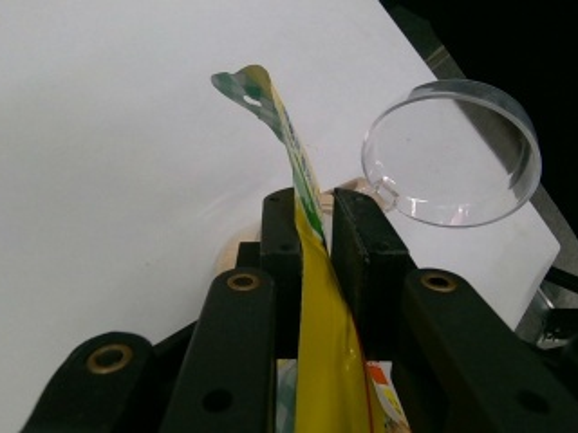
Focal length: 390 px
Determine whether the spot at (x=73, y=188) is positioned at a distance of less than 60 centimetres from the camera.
yes
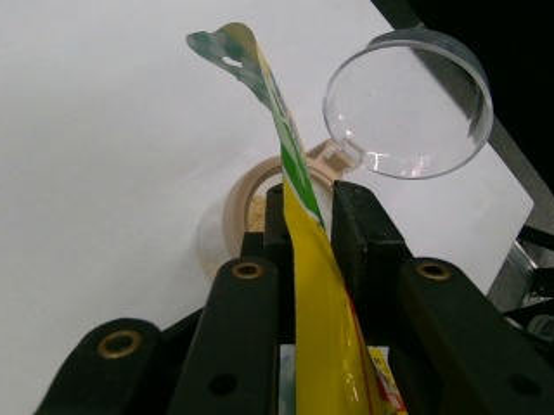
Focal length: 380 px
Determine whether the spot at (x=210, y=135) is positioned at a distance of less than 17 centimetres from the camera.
no
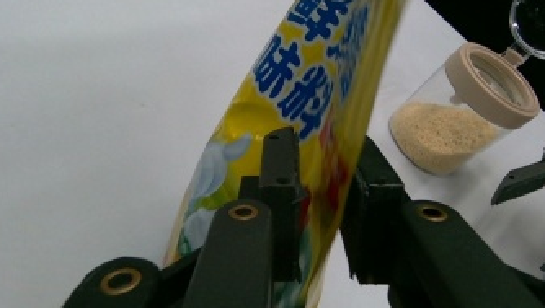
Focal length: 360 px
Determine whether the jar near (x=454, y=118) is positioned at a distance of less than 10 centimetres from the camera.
no
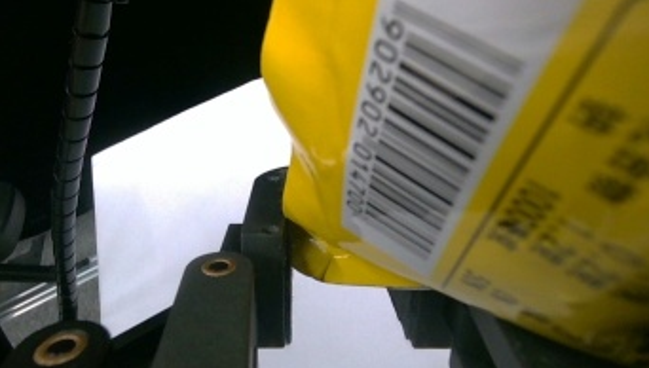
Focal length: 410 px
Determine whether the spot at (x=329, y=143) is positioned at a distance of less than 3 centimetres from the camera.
no
